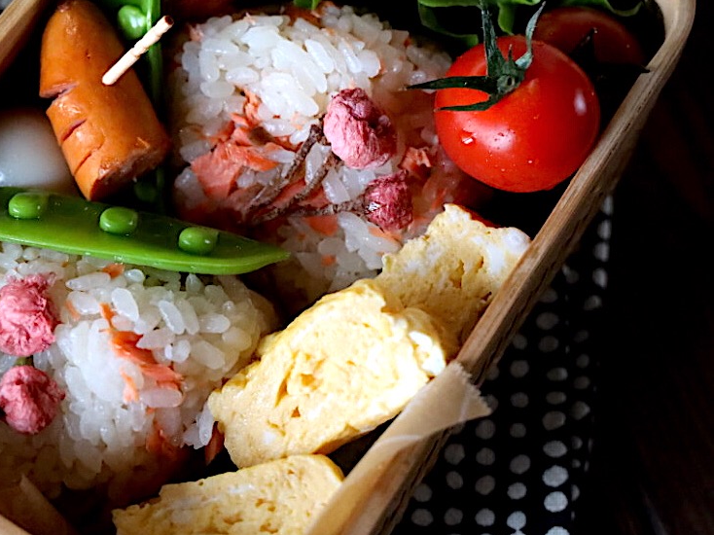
Hey, how wide's the cut sausage piece? Answer: 1.8 cm or so.
Roughly how far is the cut sausage piece at column 93, row 104 from the green snap pea at column 98, row 231 in the actual scene? Answer: Close to 2.5 cm.
